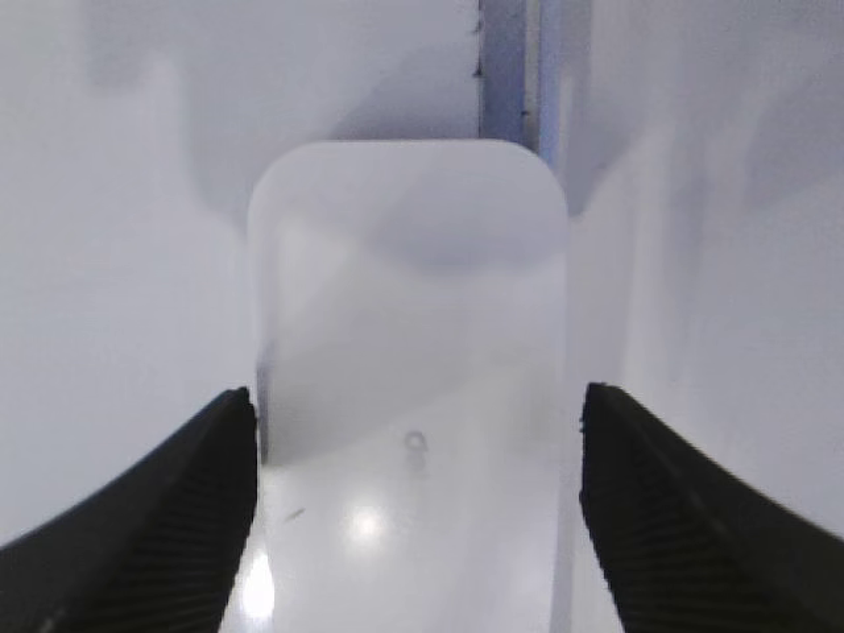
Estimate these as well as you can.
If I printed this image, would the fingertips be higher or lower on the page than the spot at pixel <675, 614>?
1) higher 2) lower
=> 1
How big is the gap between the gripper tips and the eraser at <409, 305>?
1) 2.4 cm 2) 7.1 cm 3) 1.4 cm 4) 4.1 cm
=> 1
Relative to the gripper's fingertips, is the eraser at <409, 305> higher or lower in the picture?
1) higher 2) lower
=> 1
